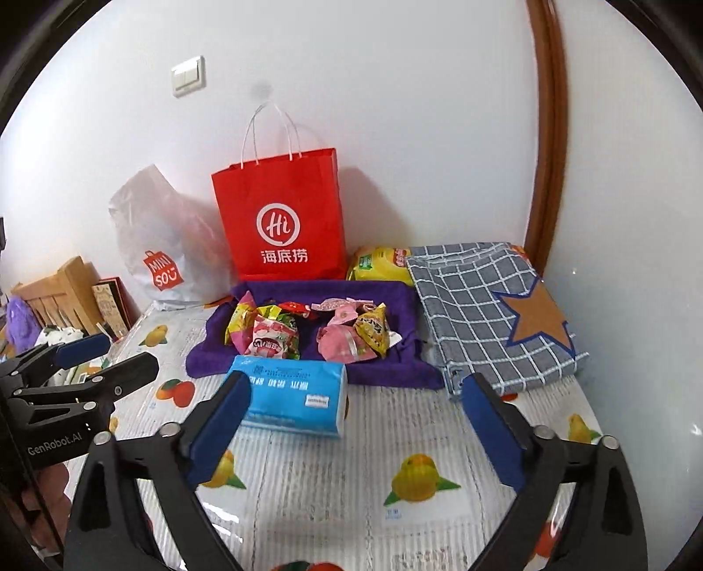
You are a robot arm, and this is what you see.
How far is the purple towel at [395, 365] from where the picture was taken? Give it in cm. approximately 34.6 cm
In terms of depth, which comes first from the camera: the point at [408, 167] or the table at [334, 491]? the table at [334, 491]
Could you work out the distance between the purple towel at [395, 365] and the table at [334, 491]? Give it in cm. approximately 17.9 cm
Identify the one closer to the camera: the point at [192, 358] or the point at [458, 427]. the point at [458, 427]
